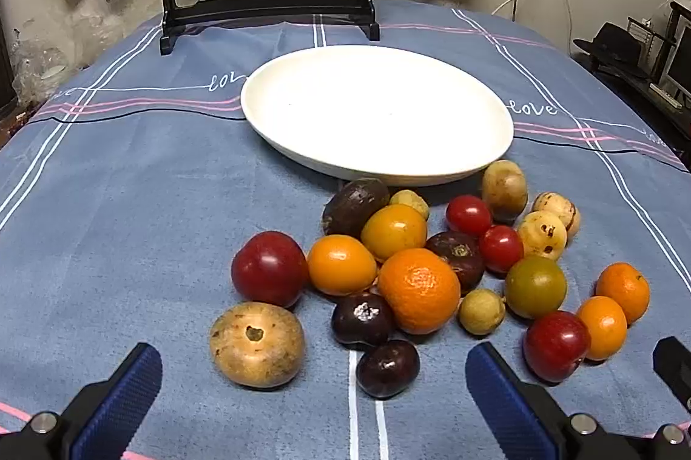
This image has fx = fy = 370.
Operator: To swap the tan round fruit at column 256, row 339 and the big orange at column 418, row 284, which way should someone at the camera slide the big orange at column 418, row 284, left or right?
Robot: left
Operator: Which direction, right or left, is a sideways-moving arm going if it passes over the tan round fruit at column 256, row 339 before the big orange at column 418, row 284?
Robot: right
